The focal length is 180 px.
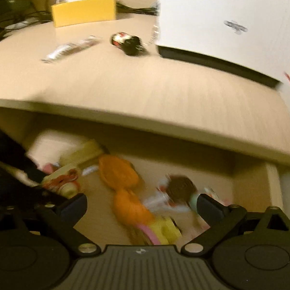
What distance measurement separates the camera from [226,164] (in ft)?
0.855

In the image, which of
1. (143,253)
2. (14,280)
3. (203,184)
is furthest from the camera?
(203,184)

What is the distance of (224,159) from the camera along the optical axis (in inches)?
10.48

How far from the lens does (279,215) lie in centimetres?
6.9

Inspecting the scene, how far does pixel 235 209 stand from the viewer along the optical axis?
83 millimetres

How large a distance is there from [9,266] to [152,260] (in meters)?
0.049

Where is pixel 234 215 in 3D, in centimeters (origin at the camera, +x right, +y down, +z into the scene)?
(4.5, 3.4, 7.8)

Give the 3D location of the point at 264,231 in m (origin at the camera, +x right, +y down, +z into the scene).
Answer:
(0.051, 0.035, 0.058)

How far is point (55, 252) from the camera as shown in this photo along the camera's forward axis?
49 mm

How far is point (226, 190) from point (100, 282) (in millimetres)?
233

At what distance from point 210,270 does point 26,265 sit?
6.0cm

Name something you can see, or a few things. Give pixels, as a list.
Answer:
- yellow-and-pink toy (165, 231)
- silvery wrapper (70, 48)
- yellow box (83, 11)
- large white box (235, 33)
- open drawer (257, 180)

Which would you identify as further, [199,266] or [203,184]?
[203,184]

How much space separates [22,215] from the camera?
0.071 meters

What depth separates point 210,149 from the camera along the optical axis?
279 millimetres

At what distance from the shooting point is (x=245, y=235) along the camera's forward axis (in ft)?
0.190

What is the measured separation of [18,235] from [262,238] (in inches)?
3.89

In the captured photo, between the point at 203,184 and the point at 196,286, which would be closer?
the point at 196,286
